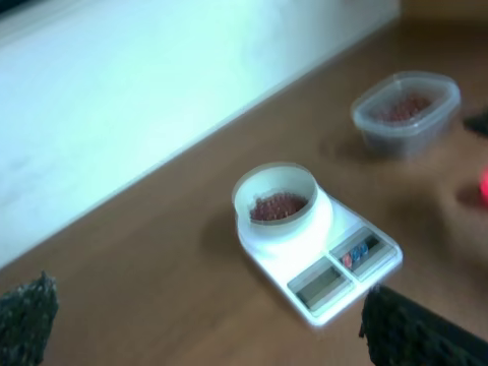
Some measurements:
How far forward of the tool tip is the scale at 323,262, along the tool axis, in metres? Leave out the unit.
0.277
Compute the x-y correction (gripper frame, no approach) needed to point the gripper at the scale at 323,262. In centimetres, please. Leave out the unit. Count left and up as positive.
(-14.4, -21.6)
